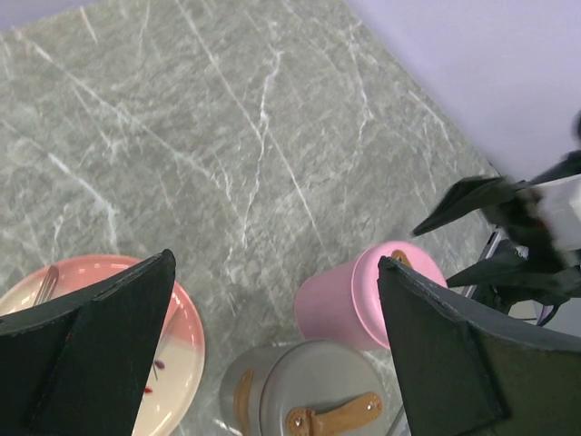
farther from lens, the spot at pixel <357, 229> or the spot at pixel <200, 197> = the spot at pixel <357, 229>
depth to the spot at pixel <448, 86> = 76 centimeters
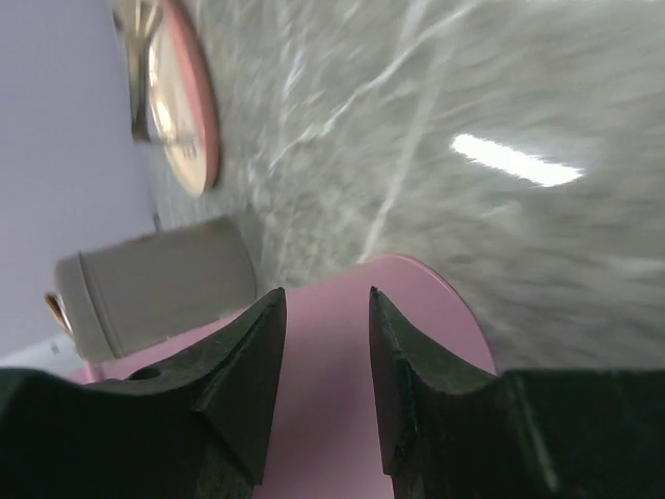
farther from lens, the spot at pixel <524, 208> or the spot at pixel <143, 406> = the spot at pixel <524, 208>
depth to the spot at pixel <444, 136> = 16 centimeters
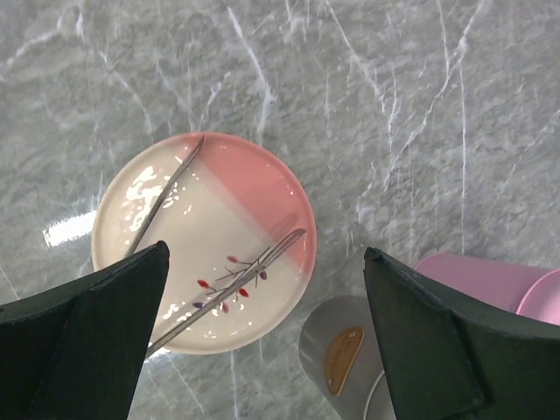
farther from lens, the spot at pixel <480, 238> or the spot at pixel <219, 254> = the spot at pixel <480, 238>
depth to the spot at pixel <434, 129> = 41 centimeters
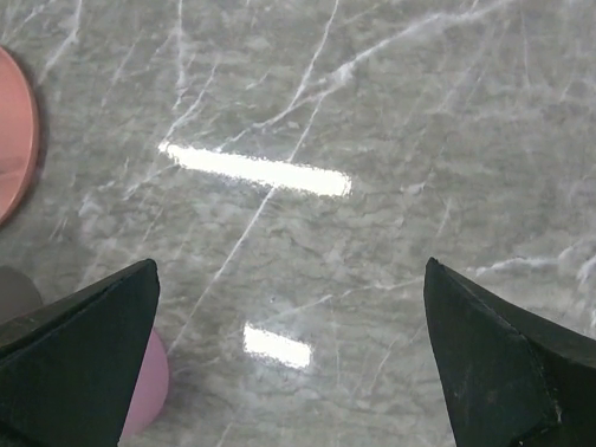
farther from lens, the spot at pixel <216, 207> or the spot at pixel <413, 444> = the spot at pixel <216, 207>
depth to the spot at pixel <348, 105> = 35 centimeters
